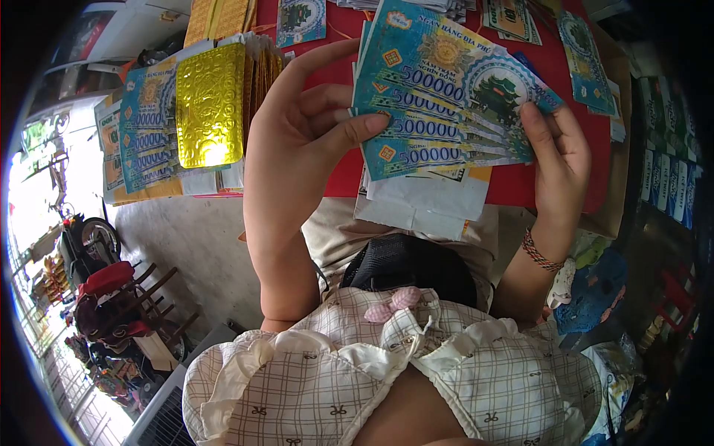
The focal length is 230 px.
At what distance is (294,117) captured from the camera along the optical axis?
0.128 meters

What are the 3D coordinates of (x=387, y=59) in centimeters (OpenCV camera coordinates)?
(1.8, -10.8, 11.5)

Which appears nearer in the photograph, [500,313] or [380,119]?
[380,119]

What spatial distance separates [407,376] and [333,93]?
8.98 inches

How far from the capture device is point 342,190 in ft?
0.793

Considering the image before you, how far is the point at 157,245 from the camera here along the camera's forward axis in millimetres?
1177

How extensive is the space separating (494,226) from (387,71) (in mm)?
370

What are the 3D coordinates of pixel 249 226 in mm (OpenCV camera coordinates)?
(-77, -2, 147)

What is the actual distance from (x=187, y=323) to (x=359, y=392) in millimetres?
1822

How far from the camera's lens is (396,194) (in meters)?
0.224

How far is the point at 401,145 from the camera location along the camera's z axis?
0.530ft

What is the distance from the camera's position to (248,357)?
15.7cm

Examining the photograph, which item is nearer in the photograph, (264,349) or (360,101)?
(360,101)

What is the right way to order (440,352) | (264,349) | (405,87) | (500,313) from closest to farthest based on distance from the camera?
(405,87)
(440,352)
(264,349)
(500,313)

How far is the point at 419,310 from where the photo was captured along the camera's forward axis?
0.220 meters

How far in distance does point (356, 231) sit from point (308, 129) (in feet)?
0.872

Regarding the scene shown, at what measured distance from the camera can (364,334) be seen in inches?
8.07

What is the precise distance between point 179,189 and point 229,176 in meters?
0.058

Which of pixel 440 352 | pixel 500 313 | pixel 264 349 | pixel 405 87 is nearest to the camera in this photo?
pixel 405 87

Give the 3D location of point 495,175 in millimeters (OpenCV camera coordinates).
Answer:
(139, -56, 201)

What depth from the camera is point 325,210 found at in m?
0.404

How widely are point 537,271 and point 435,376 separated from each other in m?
0.167

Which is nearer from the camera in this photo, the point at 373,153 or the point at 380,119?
the point at 380,119
